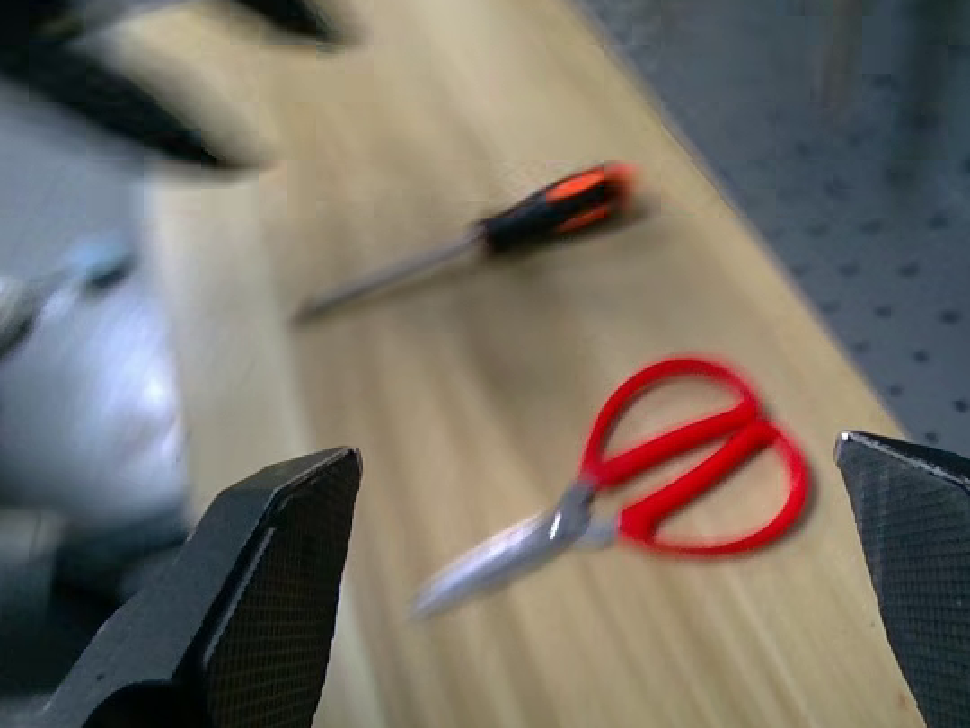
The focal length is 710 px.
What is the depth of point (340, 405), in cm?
31.8
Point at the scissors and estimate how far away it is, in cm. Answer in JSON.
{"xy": [532, 543], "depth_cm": 27.9}
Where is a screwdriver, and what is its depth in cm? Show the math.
Position in the image: (588, 198)
Edges: (301, 307), (633, 180)
Span in pixels = √((633 − 301)² + (307 − 180)²) = 355 px
Actual span ≈ 18.1 cm
Depth = focal length × actual span ÷ span in pixels = 710 × 18.1 ÷ 355 = 36.2 cm
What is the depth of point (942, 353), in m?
0.263
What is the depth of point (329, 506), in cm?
8.9
